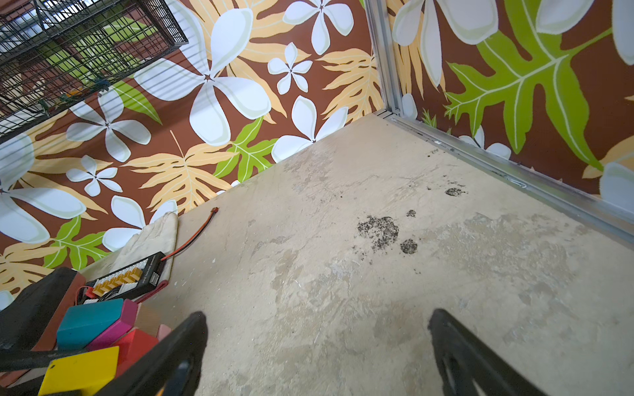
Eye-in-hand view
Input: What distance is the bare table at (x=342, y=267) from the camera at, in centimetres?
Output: ~26.9 cm
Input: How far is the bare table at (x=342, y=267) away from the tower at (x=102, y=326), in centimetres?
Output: ~24.6 cm
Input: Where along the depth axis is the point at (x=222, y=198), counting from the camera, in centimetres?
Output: ~54.0 cm
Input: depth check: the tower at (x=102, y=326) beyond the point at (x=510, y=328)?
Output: yes
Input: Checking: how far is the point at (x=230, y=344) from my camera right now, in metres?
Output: ~0.254 m
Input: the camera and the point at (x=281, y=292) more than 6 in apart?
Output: yes
